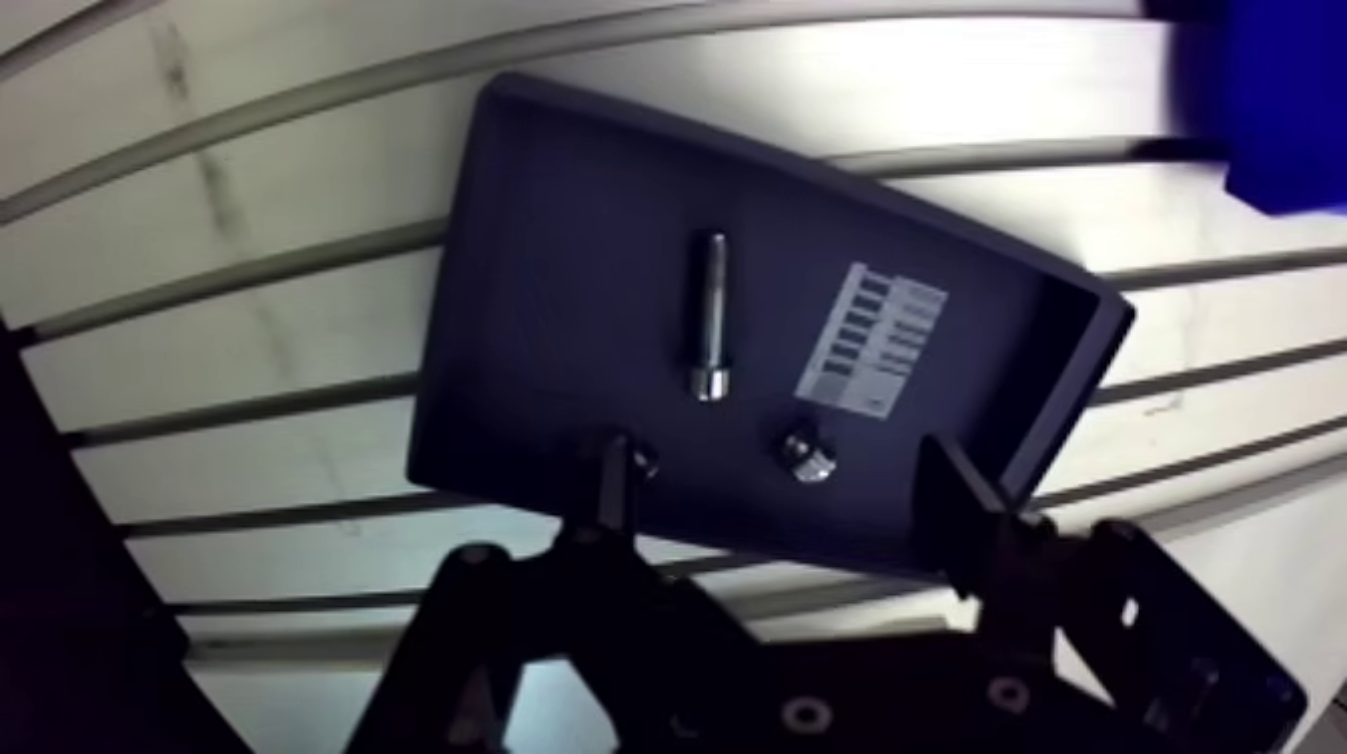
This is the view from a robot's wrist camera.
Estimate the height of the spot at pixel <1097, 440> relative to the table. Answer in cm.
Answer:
About 0.0 centimeters
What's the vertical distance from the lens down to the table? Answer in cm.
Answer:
About 21.8 centimeters
